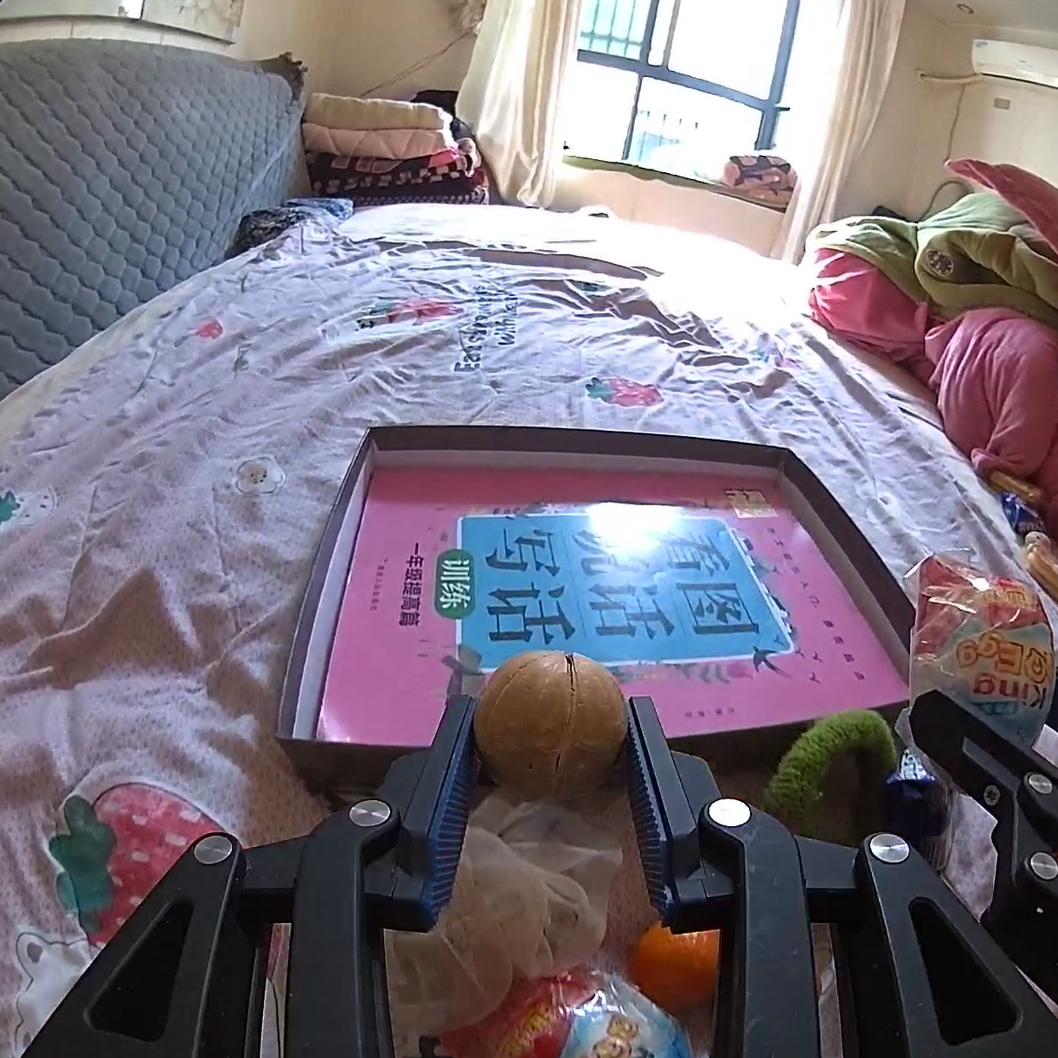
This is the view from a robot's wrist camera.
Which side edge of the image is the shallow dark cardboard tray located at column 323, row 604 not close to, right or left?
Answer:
Right
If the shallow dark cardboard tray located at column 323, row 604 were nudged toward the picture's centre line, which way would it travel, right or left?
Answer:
Right
